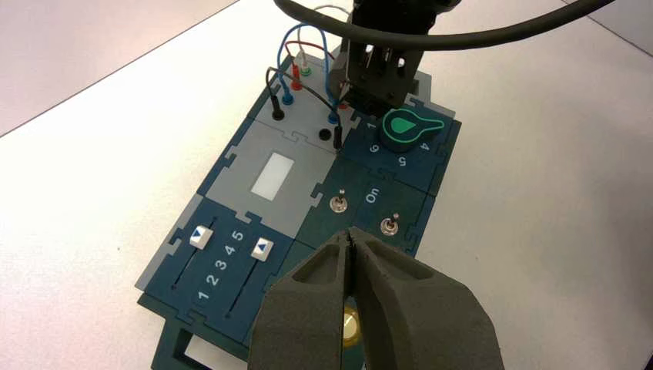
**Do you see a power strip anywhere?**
No

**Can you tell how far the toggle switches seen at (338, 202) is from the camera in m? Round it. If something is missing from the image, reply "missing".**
The camera is 0.33 m from the toggle switches seen at (338, 202).

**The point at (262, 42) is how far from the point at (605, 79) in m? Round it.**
Best guess: 0.54 m.

